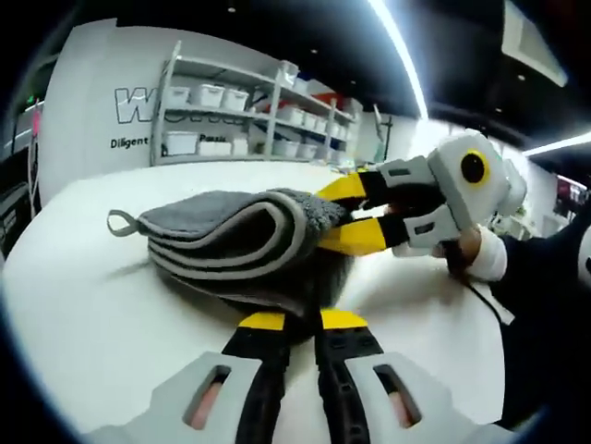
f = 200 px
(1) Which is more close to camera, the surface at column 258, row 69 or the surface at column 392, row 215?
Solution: the surface at column 392, row 215
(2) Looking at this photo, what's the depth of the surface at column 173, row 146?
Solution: approximately 178.1 cm
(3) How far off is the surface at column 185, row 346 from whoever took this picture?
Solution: approximately 9.3 cm
